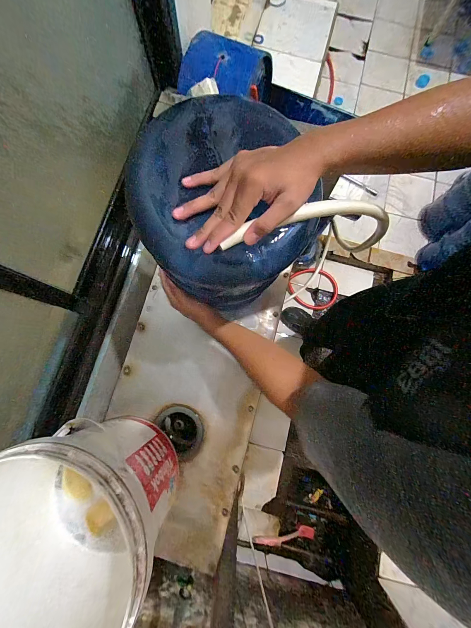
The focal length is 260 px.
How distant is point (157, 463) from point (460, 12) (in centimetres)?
278.9

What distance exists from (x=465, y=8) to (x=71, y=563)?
302.1 centimetres

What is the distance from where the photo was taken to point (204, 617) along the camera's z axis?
81.4 centimetres

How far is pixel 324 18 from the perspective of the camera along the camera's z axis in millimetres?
1466

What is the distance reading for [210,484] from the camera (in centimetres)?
61.9

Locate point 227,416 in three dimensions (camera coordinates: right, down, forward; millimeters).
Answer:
(-20, 266, 662)

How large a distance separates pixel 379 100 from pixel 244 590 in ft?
9.055

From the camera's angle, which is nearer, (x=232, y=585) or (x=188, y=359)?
(x=188, y=359)

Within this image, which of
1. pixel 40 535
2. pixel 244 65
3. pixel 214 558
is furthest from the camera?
pixel 244 65

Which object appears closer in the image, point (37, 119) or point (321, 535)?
point (37, 119)

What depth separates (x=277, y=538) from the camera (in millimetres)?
1238

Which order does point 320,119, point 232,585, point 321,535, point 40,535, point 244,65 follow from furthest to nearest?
point 321,535
point 232,585
point 320,119
point 244,65
point 40,535

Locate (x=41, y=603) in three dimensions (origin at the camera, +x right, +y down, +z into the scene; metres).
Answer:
(-0.328, 0.490, 0.433)

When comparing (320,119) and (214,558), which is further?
(320,119)

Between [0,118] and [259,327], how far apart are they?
0.860 m

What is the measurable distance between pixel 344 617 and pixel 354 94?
8.966 ft

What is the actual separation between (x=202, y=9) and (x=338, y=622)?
2263mm

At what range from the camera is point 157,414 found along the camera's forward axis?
0.651 metres

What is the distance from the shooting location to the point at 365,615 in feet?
3.245

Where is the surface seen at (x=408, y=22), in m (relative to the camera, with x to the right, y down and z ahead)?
(1.161, -1.957, 1.718)

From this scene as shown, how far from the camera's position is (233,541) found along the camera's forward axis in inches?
46.99

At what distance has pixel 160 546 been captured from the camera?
58.2cm

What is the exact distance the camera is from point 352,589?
42.79 inches
